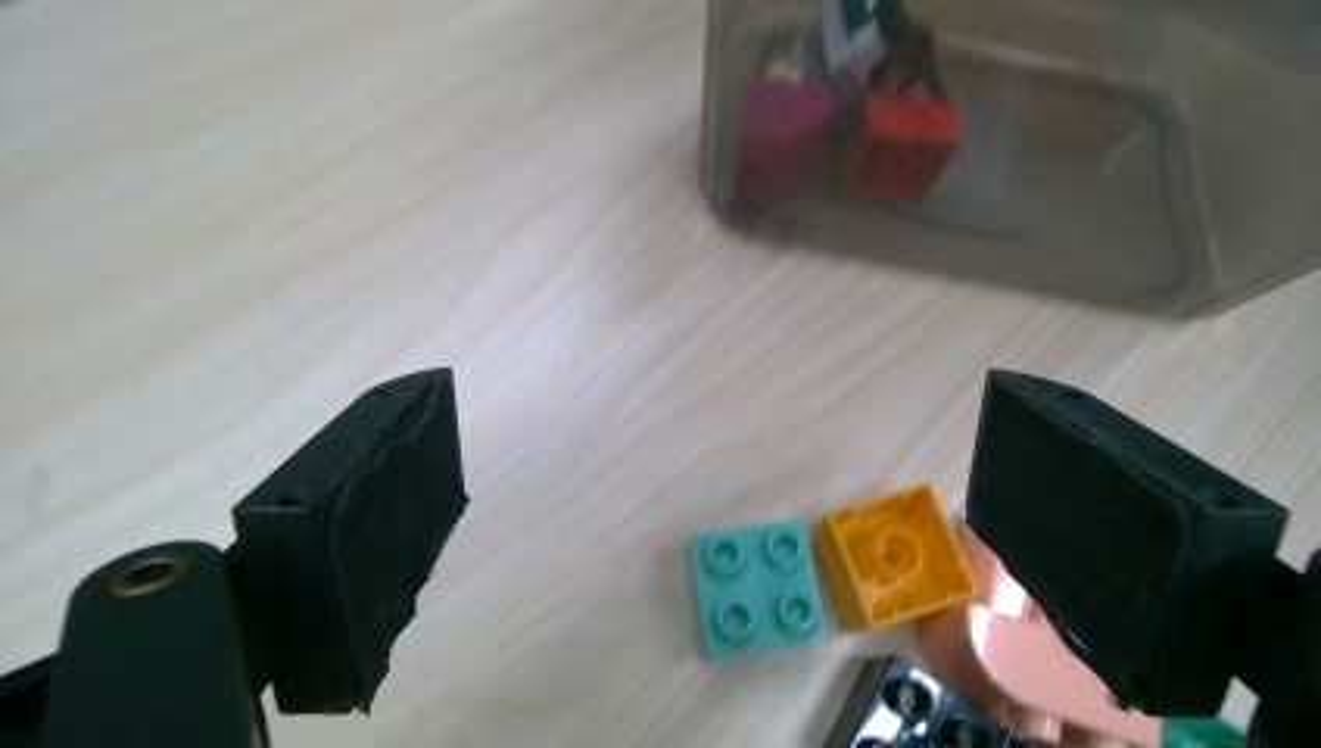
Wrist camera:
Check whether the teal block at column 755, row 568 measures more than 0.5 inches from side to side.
Yes.
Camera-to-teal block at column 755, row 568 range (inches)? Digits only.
7.0
